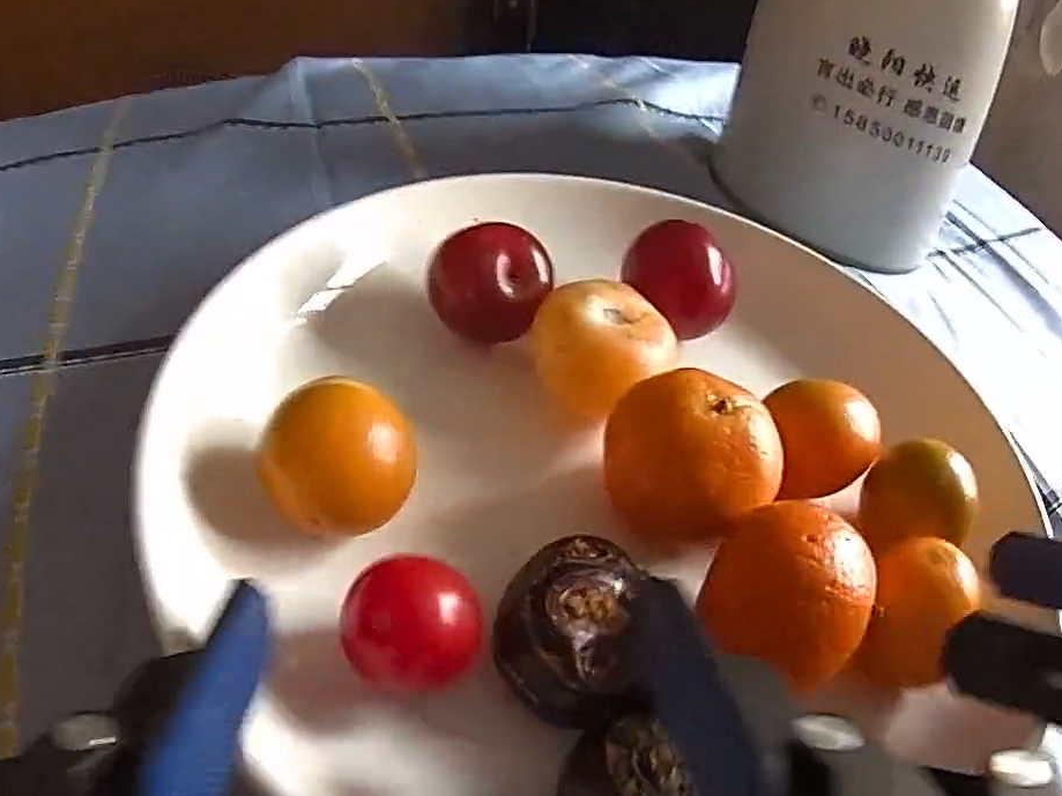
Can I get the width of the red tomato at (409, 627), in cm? 2.6 cm
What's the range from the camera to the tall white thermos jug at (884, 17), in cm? 23.7 cm
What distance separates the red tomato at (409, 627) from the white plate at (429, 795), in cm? 3.5 cm
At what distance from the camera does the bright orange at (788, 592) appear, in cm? 12.4 cm
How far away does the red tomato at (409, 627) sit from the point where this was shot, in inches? 4.8 in
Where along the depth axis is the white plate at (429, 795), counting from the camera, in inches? 4.8 in
